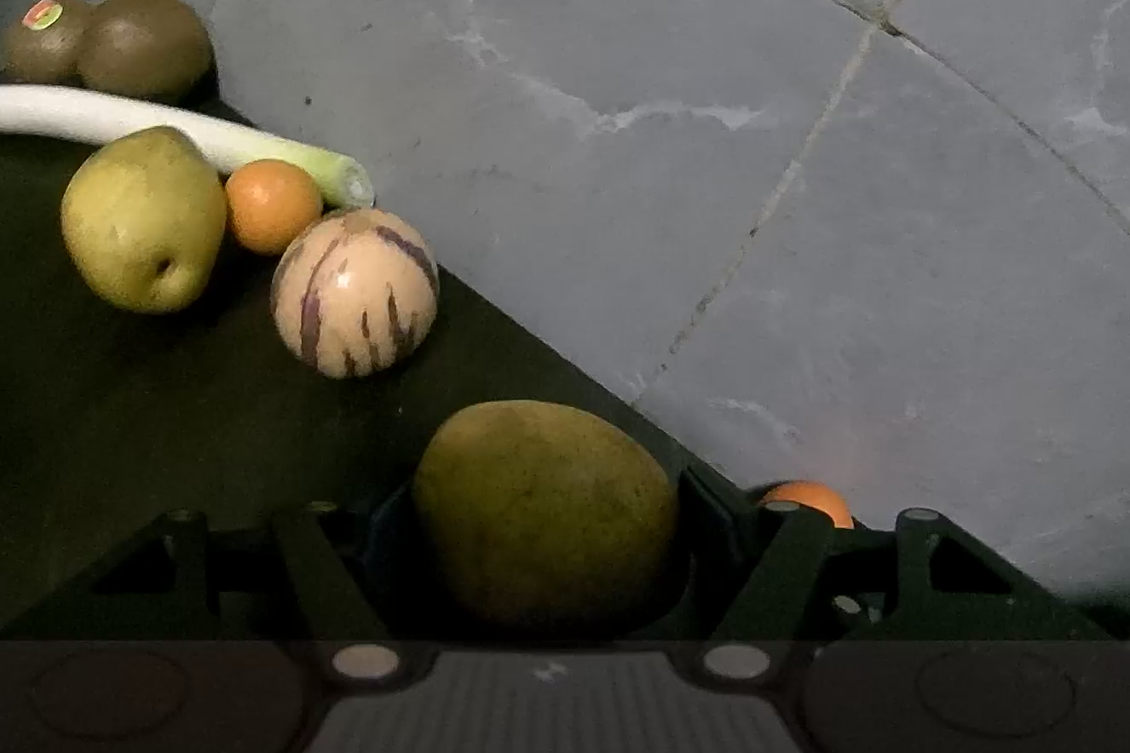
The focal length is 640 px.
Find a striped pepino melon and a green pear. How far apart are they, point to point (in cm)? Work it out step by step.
Striped pepino melon: at (354, 293), depth ≈ 15.8 cm
Green pear: at (141, 221), depth ≈ 14.4 cm
Gap across the image ≈ 6.4 cm
Depth gap = 15.8 − 14.4 = 1.4 cm
Straight-line distance = √(gap across the image² + depth gap²) = √(6.4² + 1.4²) = 6.6 cm
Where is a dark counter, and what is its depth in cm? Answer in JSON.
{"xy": [35, 416], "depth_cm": 14.3}
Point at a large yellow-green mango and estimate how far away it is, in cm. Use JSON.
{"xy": [546, 510], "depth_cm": 11.9}
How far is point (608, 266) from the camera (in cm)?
18.7
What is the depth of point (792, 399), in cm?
17.4
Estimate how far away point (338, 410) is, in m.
0.179
